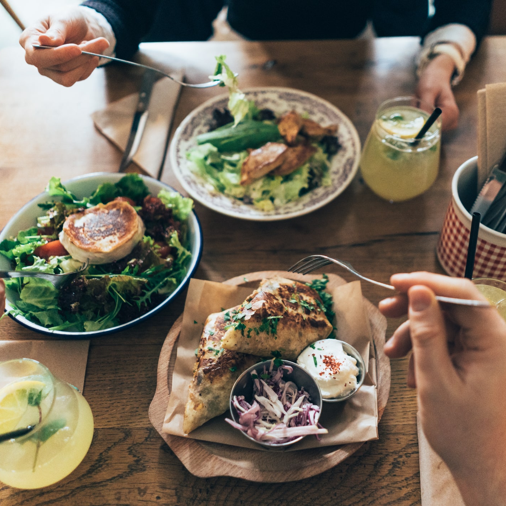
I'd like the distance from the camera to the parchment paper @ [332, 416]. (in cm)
The camera is 46.3 centimeters from the parchment paper @ [332, 416].
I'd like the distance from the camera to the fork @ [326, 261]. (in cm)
The camera is 50.9 centimeters from the fork @ [326, 261].
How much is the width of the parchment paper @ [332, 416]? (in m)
Somewhere near 0.183 meters.
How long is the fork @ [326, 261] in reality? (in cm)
Roughly 19.2 centimeters at its longest.
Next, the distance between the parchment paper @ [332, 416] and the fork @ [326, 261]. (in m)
Approximately 0.142 meters.
